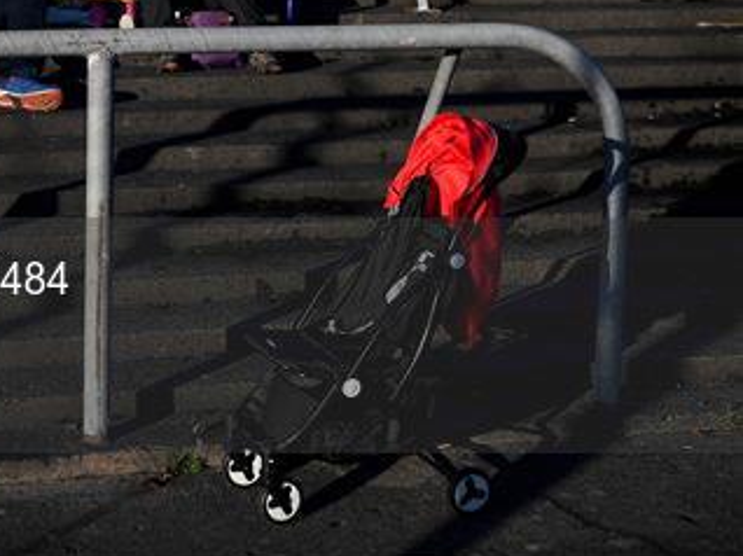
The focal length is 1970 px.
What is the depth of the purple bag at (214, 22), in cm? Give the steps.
Edge pixels: (214, 10), (214, 68)
Actual span ≈ 25.6 cm
Apparent span = 68 − 10 = 58 px
Distance = focal length × actual span / apparent span = 1970 × 25.6 / 58 = 869.5 cm
